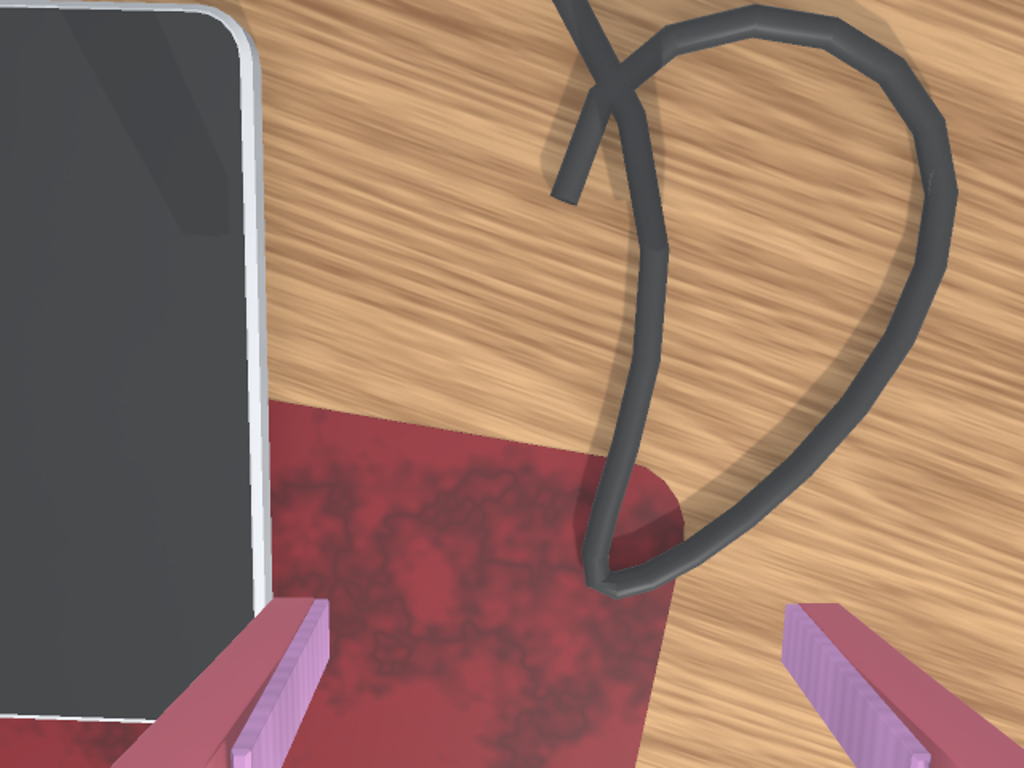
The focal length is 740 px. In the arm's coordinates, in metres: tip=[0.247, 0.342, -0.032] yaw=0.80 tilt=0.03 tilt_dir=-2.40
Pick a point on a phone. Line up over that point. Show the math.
Phone: at (128, 354)
Where the gripper would land: (547, 522)
Gap right in the image ≈ -0.090 m
Gap up in the image ≈ 0.038 m
Image right, in the arm's axes = (cos(yaw), sin(yaw)) = (cos(0.80), sin(0.80)) = (0.697, 0.717)
Image up, in the arm's axes = (-sin(yaw), cos(yaw)) = (-0.717, 0.697)
Move = gap right × image right + gap up × image up = -0.090 × (0.697, 0.717) + 0.038 × (-0.717, 0.697) = (-0.090, -0.038) m
Goal = tip + move = (0.247, 0.342) + (-0.090, -0.038) = (0.157, 0.304) m
Length of the move = √((-0.090)² + (-0.038)²) = 0.098 m
Lined up to begin with (within 0.02 m)? 0.098 ≥ 0.02, so no
